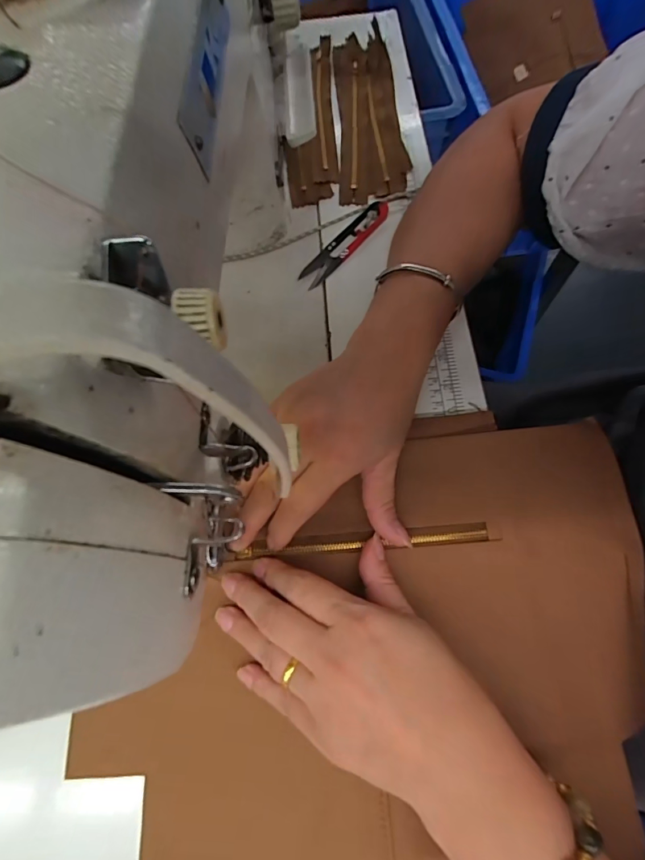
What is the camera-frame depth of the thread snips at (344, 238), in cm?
37.1
